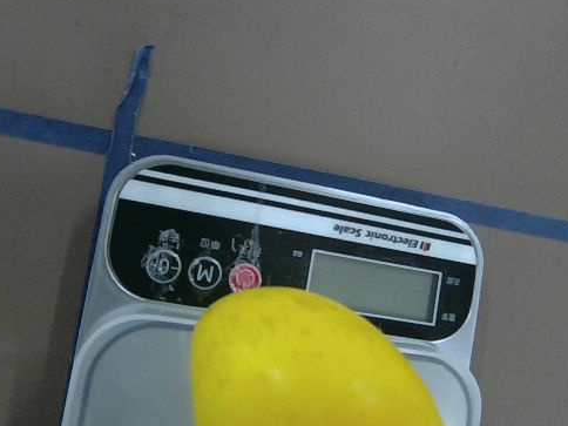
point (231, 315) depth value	15.7 centimetres
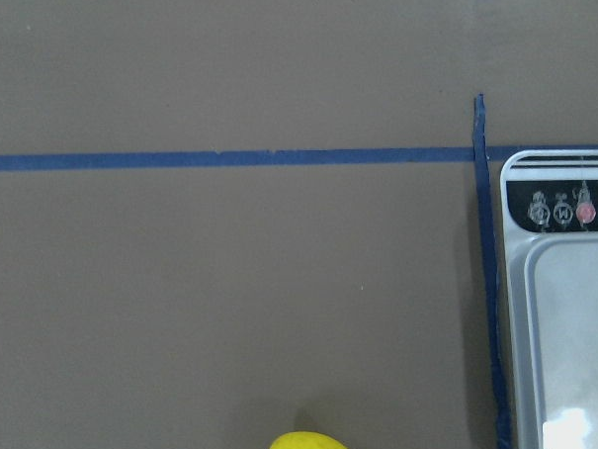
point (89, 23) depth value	28.2 centimetres
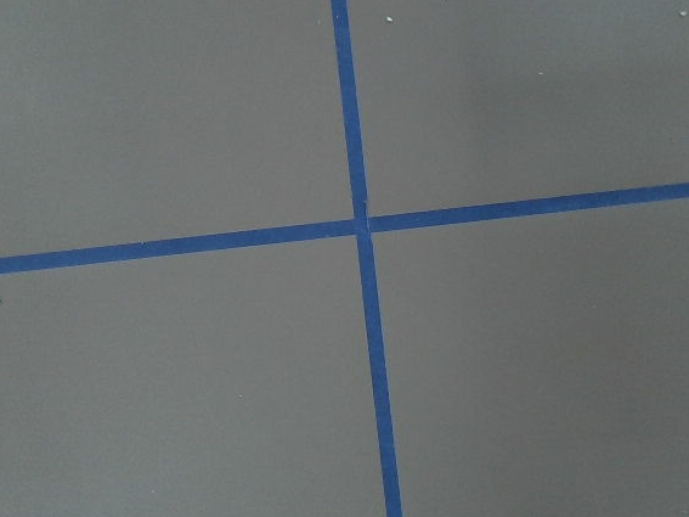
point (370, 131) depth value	35.6 centimetres
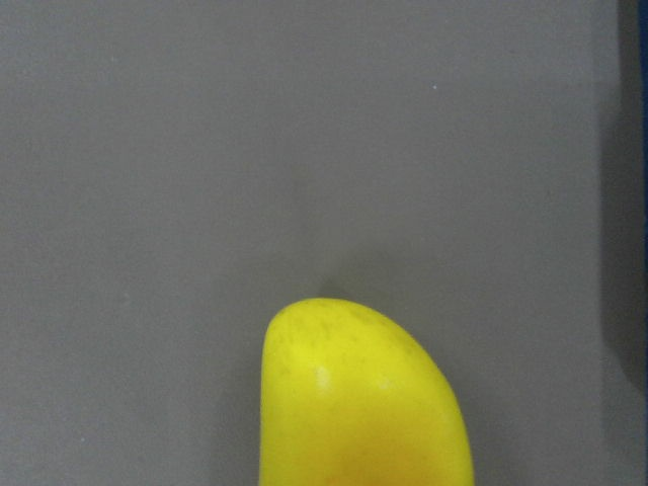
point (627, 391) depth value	17.6 centimetres
